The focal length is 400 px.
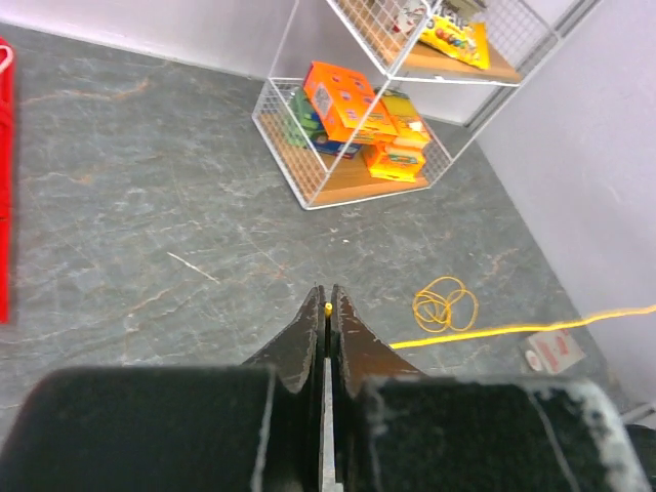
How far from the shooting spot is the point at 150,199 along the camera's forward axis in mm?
497

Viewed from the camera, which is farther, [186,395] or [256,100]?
[256,100]

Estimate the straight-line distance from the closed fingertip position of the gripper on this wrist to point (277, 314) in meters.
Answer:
0.354

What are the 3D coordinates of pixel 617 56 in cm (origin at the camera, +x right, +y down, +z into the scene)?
(55.4, -37.2, 77.8)

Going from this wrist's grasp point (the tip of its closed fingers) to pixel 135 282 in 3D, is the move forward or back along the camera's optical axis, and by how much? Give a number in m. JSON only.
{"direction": "forward", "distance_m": 0.285}

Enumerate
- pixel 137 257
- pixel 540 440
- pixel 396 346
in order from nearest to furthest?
pixel 540 440
pixel 137 257
pixel 396 346

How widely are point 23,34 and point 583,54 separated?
0.994 meters

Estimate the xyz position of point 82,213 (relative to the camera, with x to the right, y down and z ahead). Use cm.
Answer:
(-28.4, -3.7, 44.8)

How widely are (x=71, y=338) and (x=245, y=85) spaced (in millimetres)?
503

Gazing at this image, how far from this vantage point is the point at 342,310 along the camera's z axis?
4.71 inches

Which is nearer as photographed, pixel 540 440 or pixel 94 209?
pixel 540 440

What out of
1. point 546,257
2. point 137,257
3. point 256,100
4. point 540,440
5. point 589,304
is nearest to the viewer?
point 540,440

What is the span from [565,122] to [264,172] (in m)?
0.672

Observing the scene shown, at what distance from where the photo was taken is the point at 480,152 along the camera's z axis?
38.55 inches

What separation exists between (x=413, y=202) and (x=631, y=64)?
49.9 centimetres

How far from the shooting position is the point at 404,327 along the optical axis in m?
0.570

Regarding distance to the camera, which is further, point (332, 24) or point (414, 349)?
point (332, 24)

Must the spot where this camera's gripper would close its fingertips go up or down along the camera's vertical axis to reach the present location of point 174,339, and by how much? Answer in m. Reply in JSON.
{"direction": "down", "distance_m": 0.078}

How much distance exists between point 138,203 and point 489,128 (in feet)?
2.833

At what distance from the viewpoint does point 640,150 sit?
0.745 m

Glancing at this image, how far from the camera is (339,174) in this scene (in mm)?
668

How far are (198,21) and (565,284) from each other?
0.850 meters

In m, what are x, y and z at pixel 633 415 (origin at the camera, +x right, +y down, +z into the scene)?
(0.527, 0.297, 0.700)

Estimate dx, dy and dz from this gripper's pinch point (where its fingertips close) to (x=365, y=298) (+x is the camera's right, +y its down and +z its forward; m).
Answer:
(0.046, 0.053, 0.418)

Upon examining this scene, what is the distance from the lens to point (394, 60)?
17.00 inches

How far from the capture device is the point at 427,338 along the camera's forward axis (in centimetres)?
57.9

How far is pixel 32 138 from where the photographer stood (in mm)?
469
